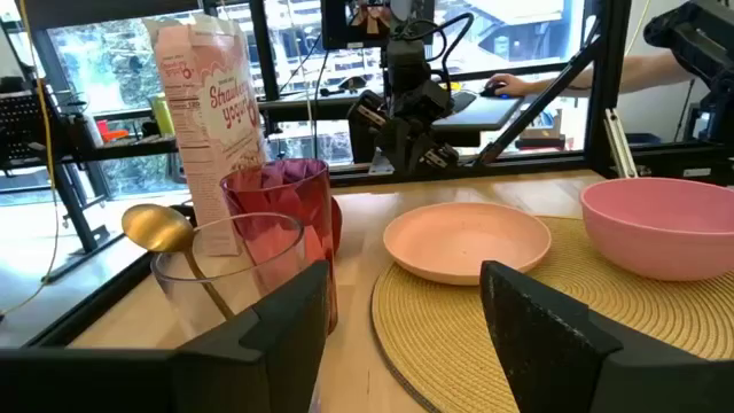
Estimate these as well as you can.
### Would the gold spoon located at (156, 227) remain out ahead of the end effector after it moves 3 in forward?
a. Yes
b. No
a

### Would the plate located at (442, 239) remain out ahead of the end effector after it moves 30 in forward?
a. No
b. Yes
a

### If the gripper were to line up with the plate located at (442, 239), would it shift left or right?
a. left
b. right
b

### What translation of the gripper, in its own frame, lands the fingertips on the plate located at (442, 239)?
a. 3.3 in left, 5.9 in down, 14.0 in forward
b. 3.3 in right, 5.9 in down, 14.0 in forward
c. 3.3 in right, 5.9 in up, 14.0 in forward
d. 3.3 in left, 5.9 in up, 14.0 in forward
b

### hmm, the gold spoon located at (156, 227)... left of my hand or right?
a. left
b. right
a

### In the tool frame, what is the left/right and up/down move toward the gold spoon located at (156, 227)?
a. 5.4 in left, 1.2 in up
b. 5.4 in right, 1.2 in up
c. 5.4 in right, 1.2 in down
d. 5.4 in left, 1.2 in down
d

